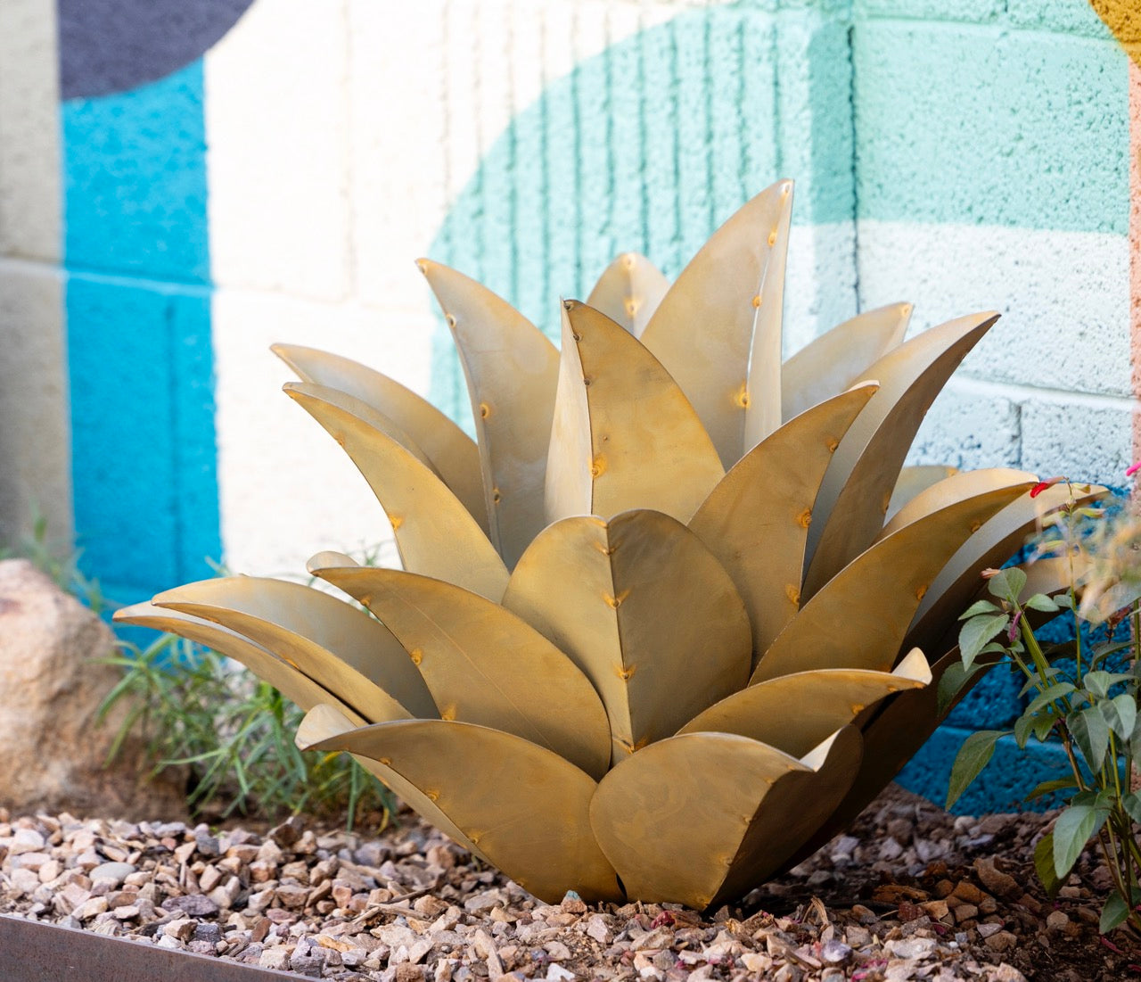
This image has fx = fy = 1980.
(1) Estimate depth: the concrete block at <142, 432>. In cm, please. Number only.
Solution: 121.8
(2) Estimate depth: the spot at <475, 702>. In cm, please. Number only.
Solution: 68.9
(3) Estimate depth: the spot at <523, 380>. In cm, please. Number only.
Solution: 76.6
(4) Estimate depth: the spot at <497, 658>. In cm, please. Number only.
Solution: 67.6
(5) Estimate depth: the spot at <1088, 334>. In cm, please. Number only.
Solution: 84.4
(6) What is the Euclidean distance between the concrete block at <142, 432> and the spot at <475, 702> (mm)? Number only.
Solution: 587
